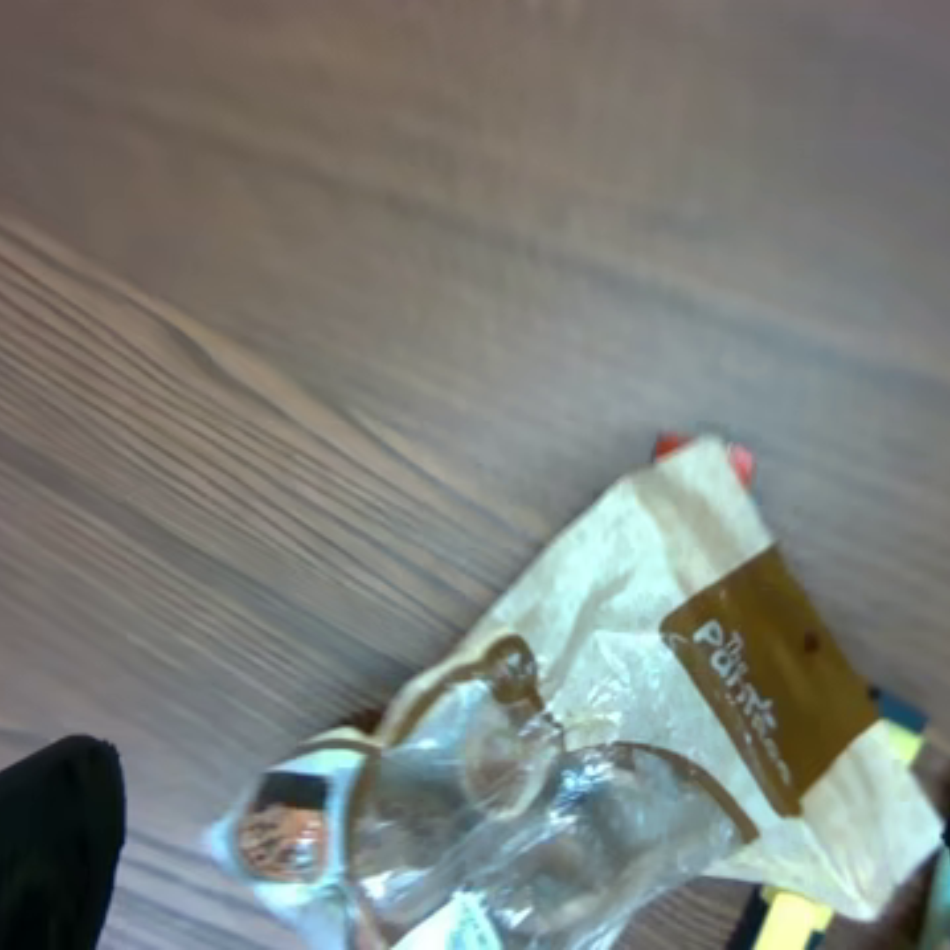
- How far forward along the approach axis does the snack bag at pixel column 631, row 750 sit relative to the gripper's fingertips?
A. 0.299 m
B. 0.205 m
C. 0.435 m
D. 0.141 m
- D
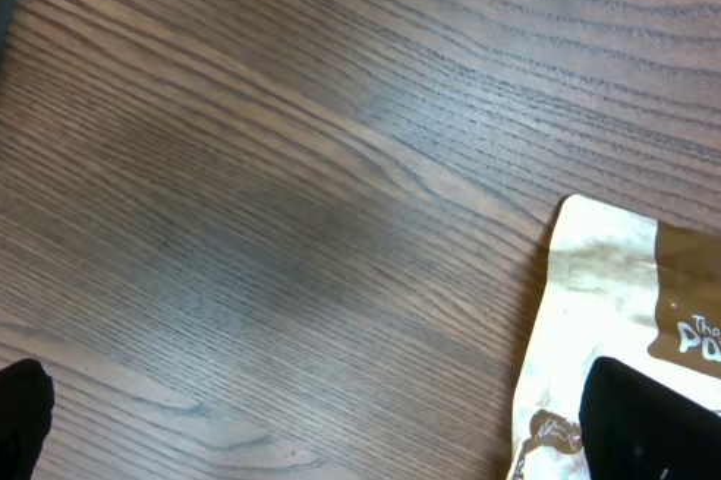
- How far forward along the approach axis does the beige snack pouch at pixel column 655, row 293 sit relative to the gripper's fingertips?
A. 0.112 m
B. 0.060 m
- A
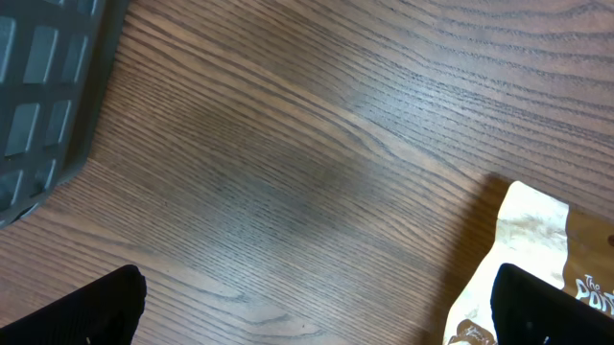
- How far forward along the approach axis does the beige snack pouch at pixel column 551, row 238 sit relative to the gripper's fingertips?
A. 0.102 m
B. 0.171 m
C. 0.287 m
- A
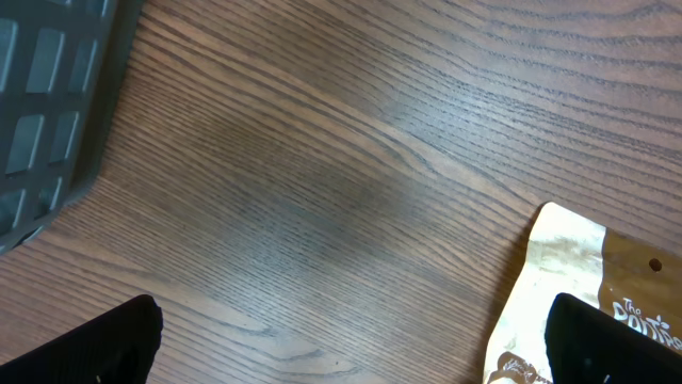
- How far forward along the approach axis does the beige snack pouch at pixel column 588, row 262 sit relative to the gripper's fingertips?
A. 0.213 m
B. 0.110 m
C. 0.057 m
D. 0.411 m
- B
